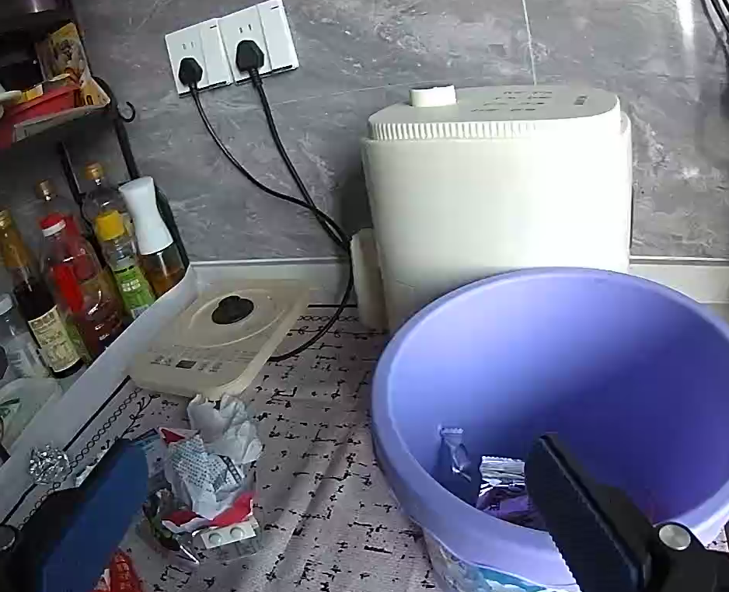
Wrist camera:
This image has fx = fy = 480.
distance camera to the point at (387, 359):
23.4 centimeters.
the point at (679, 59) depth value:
37.0 centimeters.
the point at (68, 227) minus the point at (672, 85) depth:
18.0 centimeters.
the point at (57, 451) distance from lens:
39.9 centimeters.
